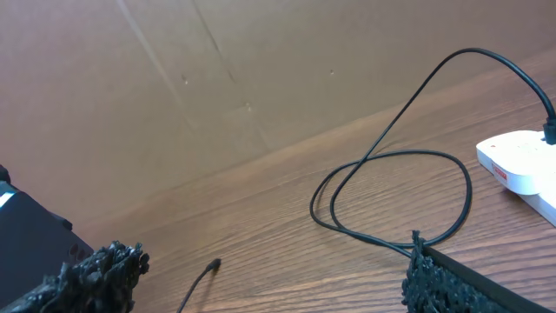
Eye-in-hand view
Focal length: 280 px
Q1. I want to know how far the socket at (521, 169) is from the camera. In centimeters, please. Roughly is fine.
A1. Maybe 25 centimeters.

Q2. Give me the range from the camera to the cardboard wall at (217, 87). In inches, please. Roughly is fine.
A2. Its depth is about 24 inches.

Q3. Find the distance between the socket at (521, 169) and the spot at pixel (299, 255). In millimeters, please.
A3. Close to 240 millimeters.

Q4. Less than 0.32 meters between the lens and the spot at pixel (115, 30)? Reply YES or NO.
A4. NO

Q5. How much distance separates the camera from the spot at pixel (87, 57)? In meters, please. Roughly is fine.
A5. 0.61 meters.

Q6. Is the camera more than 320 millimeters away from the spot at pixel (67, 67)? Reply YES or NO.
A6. YES

